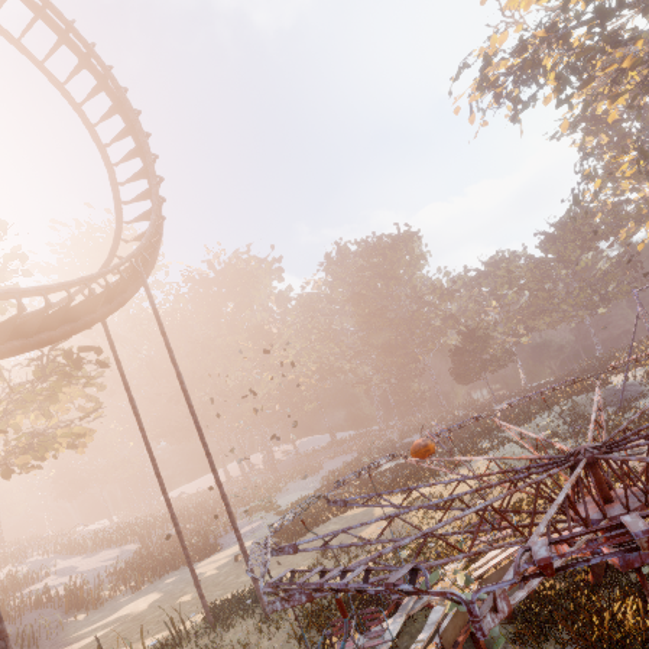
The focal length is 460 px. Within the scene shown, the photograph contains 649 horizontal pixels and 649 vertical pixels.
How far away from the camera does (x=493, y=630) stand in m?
7.39

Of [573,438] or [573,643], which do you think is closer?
[573,643]

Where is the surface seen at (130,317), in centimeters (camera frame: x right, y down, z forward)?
(-2254, -46, 5679)

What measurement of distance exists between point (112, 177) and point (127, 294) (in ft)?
19.1

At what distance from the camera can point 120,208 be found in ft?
61.3

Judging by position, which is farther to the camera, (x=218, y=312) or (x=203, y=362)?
(x=218, y=312)

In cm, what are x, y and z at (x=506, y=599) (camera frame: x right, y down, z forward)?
(118, 179, 275)

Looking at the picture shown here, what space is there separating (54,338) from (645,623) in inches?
545

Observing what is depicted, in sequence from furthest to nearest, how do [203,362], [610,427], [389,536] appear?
[203,362] > [610,427] > [389,536]

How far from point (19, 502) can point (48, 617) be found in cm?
5659

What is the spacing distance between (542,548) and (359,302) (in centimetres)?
6786

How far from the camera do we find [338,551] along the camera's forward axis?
18.3m

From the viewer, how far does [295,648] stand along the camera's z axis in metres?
10.7

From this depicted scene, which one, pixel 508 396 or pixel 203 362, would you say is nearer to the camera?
pixel 508 396

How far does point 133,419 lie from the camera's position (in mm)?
66462

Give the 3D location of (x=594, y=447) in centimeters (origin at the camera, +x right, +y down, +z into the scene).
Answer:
(393, 179, 627)

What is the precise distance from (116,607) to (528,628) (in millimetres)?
22757

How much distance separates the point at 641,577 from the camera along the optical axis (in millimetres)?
5979

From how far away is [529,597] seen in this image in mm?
8599

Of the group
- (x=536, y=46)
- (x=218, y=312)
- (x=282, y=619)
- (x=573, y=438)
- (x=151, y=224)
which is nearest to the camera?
(x=282, y=619)

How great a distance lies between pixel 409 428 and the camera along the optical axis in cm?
5622

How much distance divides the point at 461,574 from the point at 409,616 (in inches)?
147

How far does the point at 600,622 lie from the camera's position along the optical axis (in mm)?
7357
